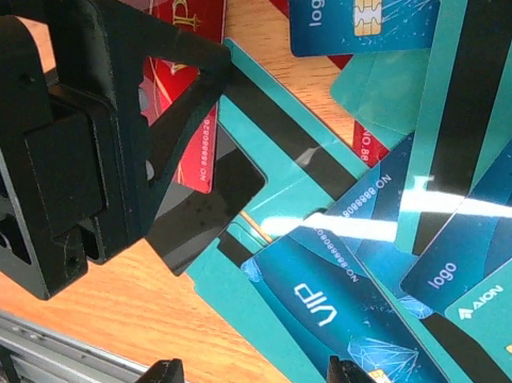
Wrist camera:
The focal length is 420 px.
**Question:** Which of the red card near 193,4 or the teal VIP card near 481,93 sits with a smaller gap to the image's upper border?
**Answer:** The red card.

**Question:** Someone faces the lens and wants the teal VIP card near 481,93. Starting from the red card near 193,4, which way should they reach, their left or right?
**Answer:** Left.

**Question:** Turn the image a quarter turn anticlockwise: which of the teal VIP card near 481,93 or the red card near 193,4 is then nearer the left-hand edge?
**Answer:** The red card.

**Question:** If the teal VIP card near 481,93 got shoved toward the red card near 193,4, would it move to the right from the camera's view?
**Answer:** No.

